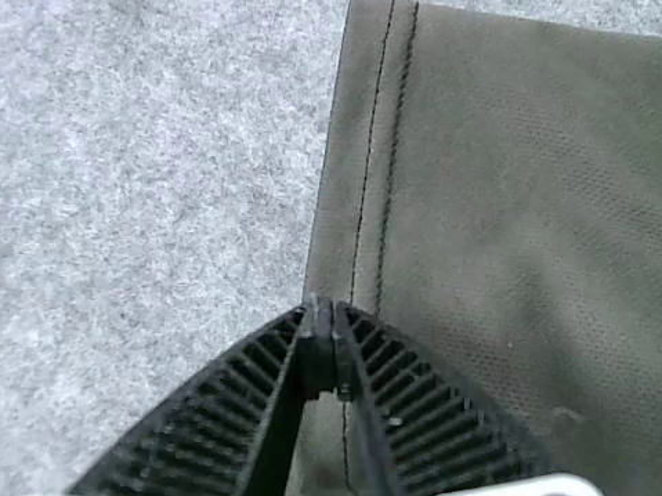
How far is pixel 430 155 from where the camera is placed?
160 millimetres

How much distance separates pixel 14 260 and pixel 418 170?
0.115 metres

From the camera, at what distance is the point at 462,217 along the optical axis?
0.155m

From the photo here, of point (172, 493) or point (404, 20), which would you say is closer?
point (172, 493)

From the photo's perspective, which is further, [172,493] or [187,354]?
[187,354]

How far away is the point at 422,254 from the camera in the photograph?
0.503 feet

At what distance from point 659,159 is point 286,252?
0.097 metres

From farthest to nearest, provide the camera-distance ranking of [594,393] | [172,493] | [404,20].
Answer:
[404,20] → [594,393] → [172,493]

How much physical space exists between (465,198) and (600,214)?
1.28 inches

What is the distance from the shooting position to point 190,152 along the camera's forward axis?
0.593 feet

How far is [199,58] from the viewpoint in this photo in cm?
18.8

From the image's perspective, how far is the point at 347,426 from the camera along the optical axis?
0.483 ft

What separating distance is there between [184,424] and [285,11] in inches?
5.31

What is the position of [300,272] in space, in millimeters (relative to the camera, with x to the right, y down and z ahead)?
(-8, 6, 166)

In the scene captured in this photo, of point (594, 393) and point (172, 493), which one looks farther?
point (594, 393)

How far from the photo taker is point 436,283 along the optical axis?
5.95 inches

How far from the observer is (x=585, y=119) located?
6.17 inches

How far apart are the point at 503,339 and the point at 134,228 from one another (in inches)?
4.06

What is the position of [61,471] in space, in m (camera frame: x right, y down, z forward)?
(-0.067, 0.056, 0.164)

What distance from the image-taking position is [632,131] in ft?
0.505

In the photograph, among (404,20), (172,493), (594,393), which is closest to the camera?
(172,493)

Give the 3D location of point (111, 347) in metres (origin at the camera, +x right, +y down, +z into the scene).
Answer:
(-0.057, 0.026, 0.170)

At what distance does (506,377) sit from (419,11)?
103 mm
